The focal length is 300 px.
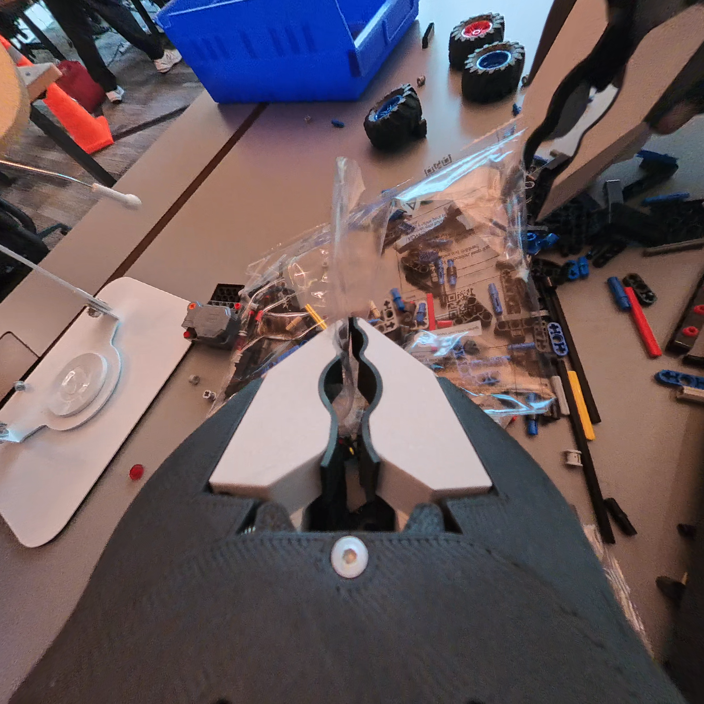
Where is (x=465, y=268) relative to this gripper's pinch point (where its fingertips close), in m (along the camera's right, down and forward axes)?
(0.072, -0.038, 0.037)

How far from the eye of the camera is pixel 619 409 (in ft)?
0.545

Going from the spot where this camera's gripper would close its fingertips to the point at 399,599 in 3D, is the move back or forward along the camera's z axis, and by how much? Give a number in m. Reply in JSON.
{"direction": "back", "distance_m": 0.107}

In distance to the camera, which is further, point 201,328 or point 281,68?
point 281,68

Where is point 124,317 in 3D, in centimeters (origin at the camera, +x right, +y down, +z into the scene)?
(-23.8, -3.6, 30.8)

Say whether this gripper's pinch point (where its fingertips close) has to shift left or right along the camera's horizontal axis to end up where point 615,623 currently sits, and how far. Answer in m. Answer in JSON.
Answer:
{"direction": "right", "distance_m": 0.040}

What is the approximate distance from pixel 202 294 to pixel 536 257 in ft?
0.965

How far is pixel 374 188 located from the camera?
0.292 m

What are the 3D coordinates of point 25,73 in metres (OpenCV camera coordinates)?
(-1.188, -1.013, 1.076)

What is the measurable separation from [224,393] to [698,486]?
0.282 meters

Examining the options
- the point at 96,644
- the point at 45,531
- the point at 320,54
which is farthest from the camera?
the point at 320,54

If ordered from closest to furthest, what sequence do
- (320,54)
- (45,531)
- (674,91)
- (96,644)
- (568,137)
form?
(96,644)
(674,91)
(45,531)
(568,137)
(320,54)

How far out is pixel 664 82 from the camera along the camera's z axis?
14.3cm

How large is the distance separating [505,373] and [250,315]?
0.200 meters

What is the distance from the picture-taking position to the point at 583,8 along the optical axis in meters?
0.159

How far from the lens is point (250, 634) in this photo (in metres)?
0.041

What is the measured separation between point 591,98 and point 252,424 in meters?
0.386

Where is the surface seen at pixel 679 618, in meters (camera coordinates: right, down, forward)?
(0.136, 0.111, 0.123)

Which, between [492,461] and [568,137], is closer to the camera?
[492,461]

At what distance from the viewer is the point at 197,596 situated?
0.045 metres

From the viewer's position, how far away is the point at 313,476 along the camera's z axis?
0.069 metres

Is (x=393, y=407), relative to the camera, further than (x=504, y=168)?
No

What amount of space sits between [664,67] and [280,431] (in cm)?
24.0

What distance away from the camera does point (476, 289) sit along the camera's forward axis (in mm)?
188

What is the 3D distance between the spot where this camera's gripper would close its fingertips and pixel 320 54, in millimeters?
364

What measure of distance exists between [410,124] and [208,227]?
0.241 meters

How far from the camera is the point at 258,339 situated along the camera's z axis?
24.1cm
